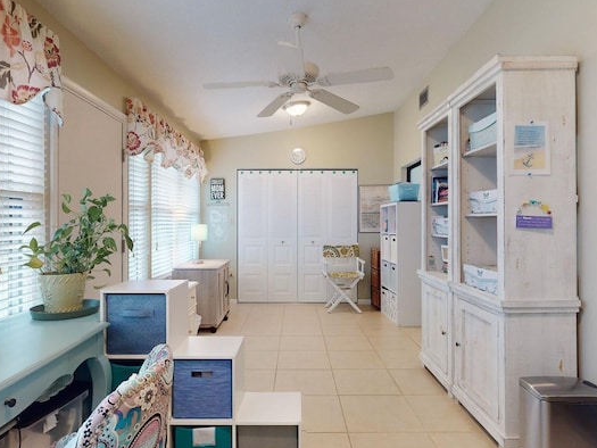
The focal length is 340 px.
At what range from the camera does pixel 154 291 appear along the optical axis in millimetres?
1733

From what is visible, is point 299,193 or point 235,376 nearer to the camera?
point 235,376

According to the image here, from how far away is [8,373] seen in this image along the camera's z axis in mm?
1090

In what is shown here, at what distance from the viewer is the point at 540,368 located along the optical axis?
5.87ft

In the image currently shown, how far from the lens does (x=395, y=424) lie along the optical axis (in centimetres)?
210

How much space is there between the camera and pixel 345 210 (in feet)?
17.2

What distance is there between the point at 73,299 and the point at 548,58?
2.74 m

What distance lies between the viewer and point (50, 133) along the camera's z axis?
2.04 m

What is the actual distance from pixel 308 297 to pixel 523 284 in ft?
12.1

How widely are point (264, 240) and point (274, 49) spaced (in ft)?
9.97

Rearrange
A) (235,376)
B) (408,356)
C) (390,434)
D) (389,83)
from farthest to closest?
(389,83) > (408,356) > (390,434) > (235,376)

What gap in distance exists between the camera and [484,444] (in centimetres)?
192

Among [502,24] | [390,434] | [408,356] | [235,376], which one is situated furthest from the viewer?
[408,356]

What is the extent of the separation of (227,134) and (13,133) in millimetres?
3494

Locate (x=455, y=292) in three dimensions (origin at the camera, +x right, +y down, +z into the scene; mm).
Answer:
(1050, 461, 2292)

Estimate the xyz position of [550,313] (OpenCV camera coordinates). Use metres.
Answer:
(1.31, 0.46, 1.78)

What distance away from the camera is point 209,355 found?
165 centimetres

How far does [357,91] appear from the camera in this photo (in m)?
4.02

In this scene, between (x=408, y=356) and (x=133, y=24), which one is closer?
(x=133, y=24)

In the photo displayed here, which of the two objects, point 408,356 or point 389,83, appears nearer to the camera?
point 408,356

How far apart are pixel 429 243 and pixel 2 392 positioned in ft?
9.02

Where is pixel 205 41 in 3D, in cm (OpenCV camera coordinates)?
(-69, -134, 250)

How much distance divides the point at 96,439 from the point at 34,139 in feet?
6.19
